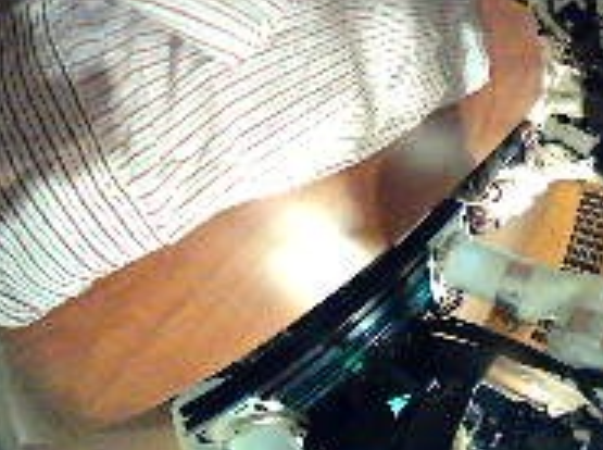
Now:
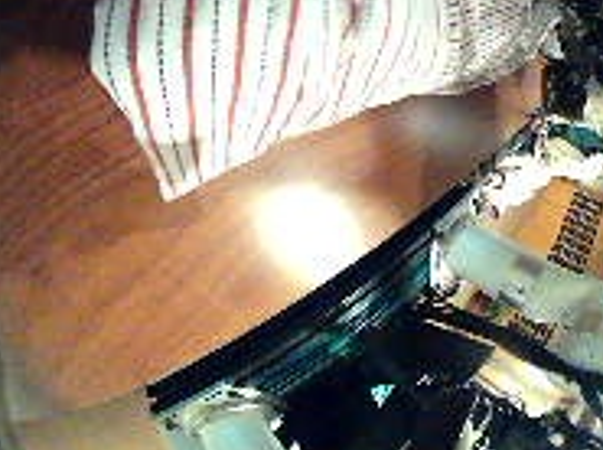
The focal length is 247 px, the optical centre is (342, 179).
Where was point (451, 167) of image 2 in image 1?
[427, 194]
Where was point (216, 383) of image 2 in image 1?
[244, 397]
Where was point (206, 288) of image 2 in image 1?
[239, 303]
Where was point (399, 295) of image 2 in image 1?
[405, 310]
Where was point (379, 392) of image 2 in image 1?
[396, 403]
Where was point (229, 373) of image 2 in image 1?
[254, 388]
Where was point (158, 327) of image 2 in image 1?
[202, 336]
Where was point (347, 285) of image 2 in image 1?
[350, 302]
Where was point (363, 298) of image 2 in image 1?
[369, 314]
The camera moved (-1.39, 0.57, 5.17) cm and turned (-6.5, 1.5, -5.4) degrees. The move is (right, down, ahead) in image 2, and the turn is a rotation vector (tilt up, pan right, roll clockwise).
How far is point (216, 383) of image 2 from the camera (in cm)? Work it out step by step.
Same point in image 1: (244, 397)
Lens distortion: too large to triangulate
Estimated depth ≈ 20.3 cm
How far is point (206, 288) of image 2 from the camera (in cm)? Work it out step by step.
Same point in image 1: (239, 303)
Lens distortion: too large to triangulate
Estimated depth ≈ 11.3 cm
